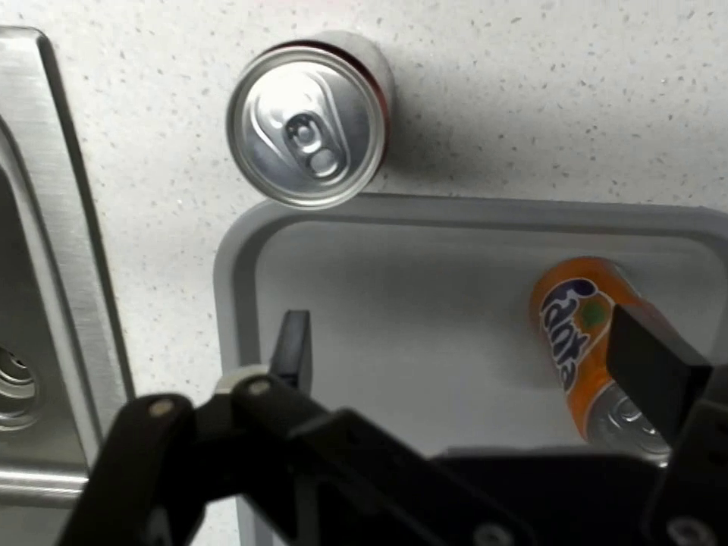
Is the spot at (x=465, y=366) or is the spot at (x=575, y=223) the farther one from the camera?
spot at (x=465, y=366)

the depth at the spot at (x=274, y=139), in millimetres?
192

Work out how far the spot at (x=575, y=223) is from the spot at (x=259, y=50). Report lengths in millimetres.
183

